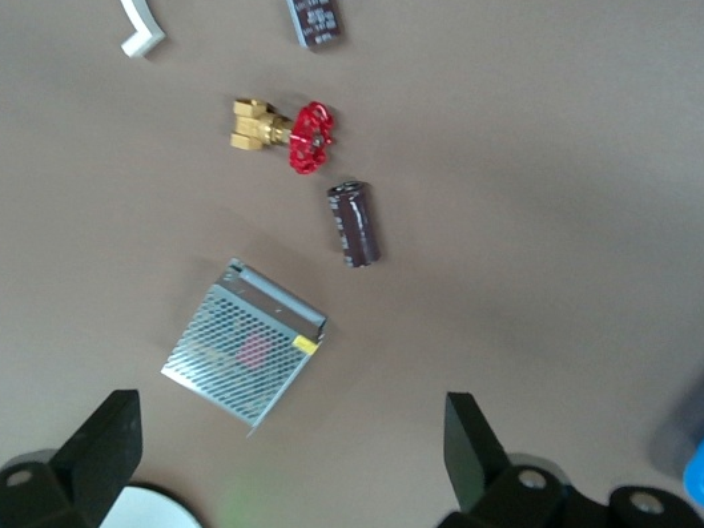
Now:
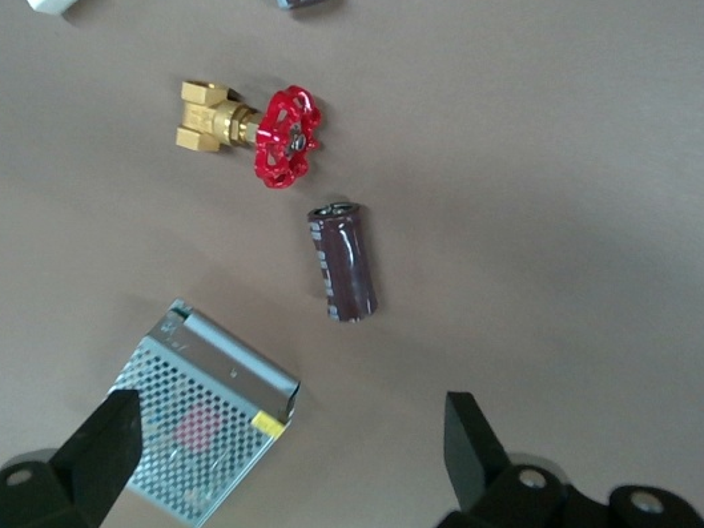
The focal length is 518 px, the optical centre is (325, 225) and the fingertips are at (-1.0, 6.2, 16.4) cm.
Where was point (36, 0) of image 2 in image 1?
[130, 50]
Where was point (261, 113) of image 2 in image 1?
[291, 122]
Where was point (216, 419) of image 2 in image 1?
[267, 342]
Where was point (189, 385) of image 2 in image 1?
[247, 318]
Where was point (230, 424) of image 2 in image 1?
[278, 346]
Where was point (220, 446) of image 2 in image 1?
[270, 362]
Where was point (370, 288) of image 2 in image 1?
[375, 243]
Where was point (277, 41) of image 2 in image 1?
[299, 68]
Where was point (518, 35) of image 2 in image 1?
[476, 54]
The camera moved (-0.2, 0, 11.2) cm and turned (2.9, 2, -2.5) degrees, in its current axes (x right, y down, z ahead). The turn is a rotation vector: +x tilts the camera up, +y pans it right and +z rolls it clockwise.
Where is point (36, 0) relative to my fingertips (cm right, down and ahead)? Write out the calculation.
Same point in image 1: (130, 50)
Lens distortion: small
Corrected for the turn = (130, 50) rotated by (-2.9, -2, 2.5) degrees = (120, 68)
Disparity in x = 120 - 36 = 84 px
Pixels from centre = 120 - 325 = -205 px
Depth = (focal length * move right - pixels from centre * move ahead) / disparity = (518 * (-0.2) - (-205) * 11.2) / 84 = (-103.6 - (-2296)) / 84 = 2192.4 / 84 = 26.1 cm
Right of the camera ~ -14.7 cm
Down from the camera ~ -11.5 cm
From the fingertips = (right, down, depth) - fingertips = (-14.7, -11.5, 26.1) - (-1.0, 6.2, 16.4) = (-13.7, -17.7, 9.7) cm
Between the fingers? no
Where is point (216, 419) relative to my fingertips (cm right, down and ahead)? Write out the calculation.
Same point in image 1: (267, 342)
Lens distortion: small
Corrected for the turn = (267, 342) rotated by (-2.9, -2, 2.5) degrees = (242, 367)
Disparity in y = 367 - 419 = -52 px
Pixels from centre = 367 - 225 = 142 px
Depth = (focal length * move down - pixels from centre * move ahead) / disparity = (518 * 0 - 142 * 11.2) / (-52) = (0 - 1590.4) / (-52) = -1590.4 / (-52) = 30.6 cm
Right of the camera ~ -6.5 cm
Down from the camera ~ 11.6 cm
From the fingertips = (right, down, depth) - fingertips = (-6.5, 11.6, 30.6) - (-1.0, 6.2, 16.4) = (-5.5, 5.4, 14.2) cm
Between the fingers? no
